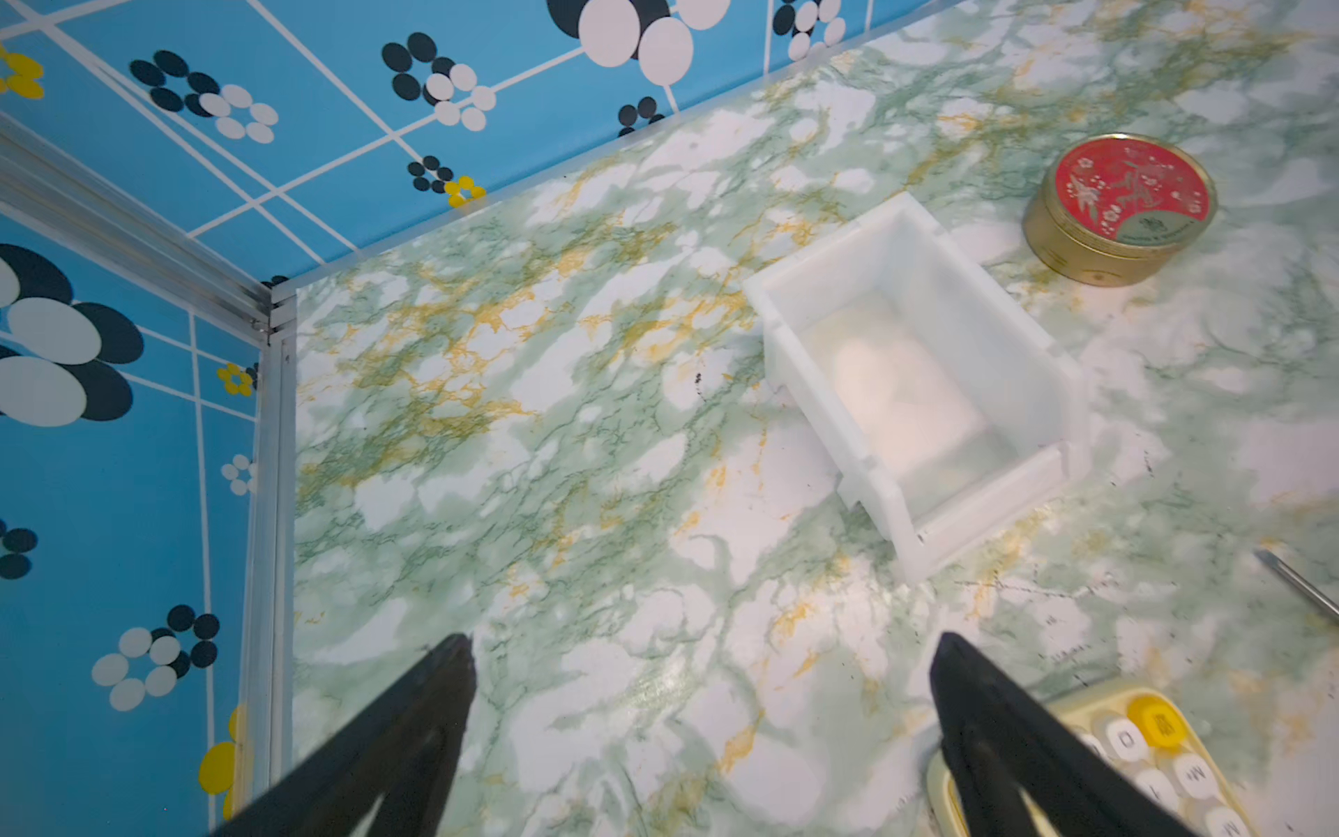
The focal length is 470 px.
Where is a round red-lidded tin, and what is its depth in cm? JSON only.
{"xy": [1127, 201], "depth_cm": 31.7}
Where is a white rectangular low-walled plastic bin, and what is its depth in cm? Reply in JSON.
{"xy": [936, 390], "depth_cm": 32.2}
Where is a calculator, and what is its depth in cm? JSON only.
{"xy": [1127, 722], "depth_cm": 22.3}
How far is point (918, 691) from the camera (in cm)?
26.0
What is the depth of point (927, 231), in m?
0.281
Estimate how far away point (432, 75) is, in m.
0.389
